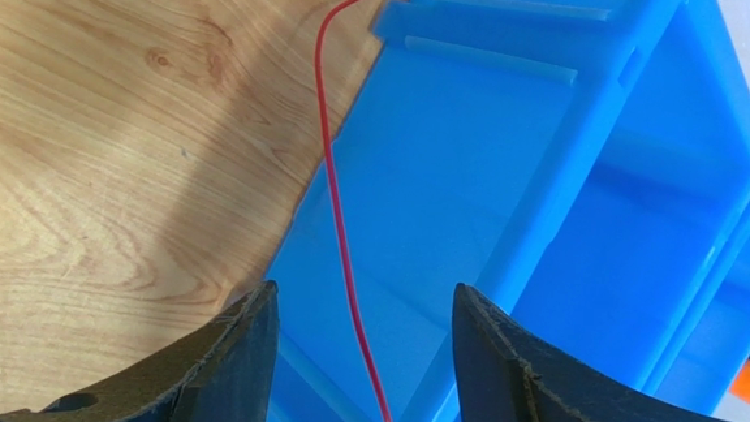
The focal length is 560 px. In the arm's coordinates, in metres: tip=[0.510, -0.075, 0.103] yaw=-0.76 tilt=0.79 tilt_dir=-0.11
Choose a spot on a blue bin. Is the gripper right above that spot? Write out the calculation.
Blue bin: pixel (554, 153)
Spot straight below the gripper: (215, 193)
Gap right in the picture ~ 0.055 m
Gap up in the picture ~ 0.033 m
Picture right, in the arm's axes = (cos(yaw), sin(yaw)) = (cos(-0.76), sin(-0.76)) = (0.725, -0.689)
Picture up, in the arm's axes = (-sin(yaw), cos(yaw)) = (0.689, 0.725)
Move = gap right * picture right + gap up * picture up = 0.055 * (0.725, -0.689) + 0.033 * (0.689, 0.725) = (0.063, -0.014) m
Goal = tip + move = (0.510, -0.075) + (0.063, -0.014) = (0.573, -0.089) m
Length of the move = sqrt(0.063**2 + (-0.014)**2) = 0.065 m
Lined up (within 0.02 m)? 0.065 >= 0.02, so no
